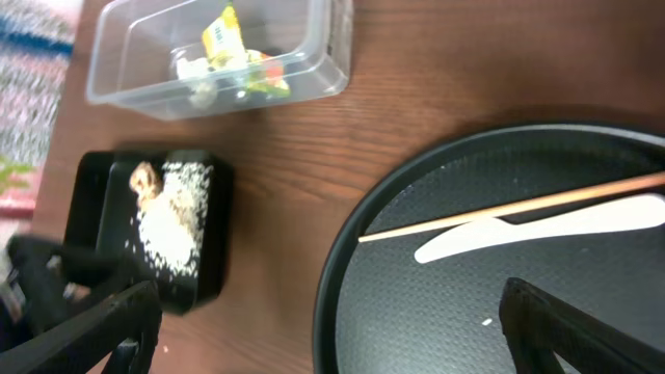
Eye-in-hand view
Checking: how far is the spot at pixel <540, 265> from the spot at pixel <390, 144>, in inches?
Between the spot at pixel <540, 265> and the spot at pixel <390, 144>, the distance is 6.4 inches.
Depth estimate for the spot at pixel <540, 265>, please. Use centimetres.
Along the camera's viewing axis, the spot at pixel <540, 265> is 25.8 centimetres out.
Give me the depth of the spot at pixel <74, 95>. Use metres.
From the viewpoint of this photo, the spot at pixel <74, 95> is 0.606 metres away.
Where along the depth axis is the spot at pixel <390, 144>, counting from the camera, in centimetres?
Measured from the camera, the spot at pixel <390, 144> is 32.9 centimetres away.
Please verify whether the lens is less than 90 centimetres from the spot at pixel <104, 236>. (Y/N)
Y
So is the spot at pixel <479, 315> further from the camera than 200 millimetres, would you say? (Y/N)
Y
